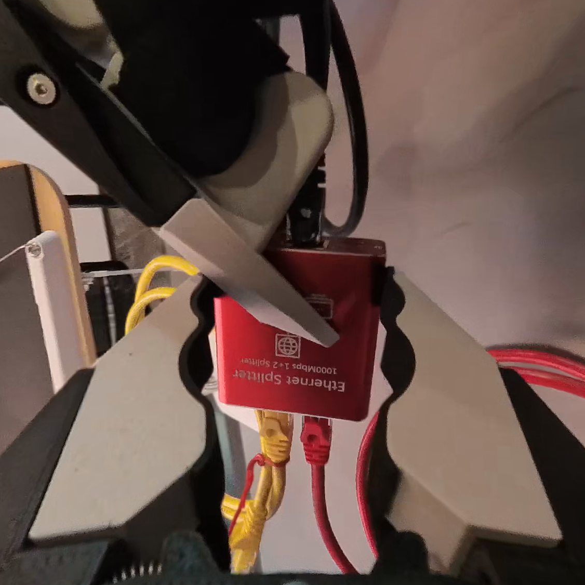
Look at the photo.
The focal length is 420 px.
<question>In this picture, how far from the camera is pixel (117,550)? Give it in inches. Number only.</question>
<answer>2.3</answer>
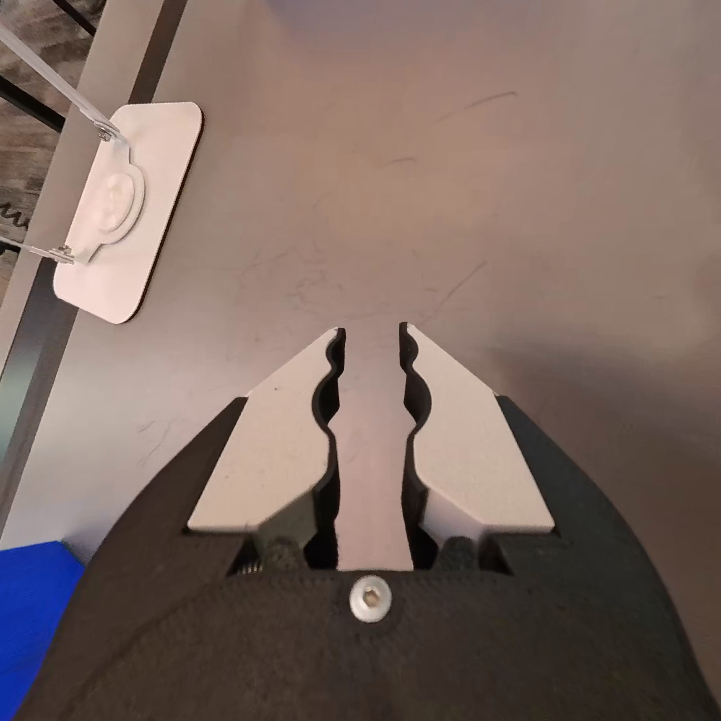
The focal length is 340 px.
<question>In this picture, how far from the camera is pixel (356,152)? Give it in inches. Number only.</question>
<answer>9.6</answer>
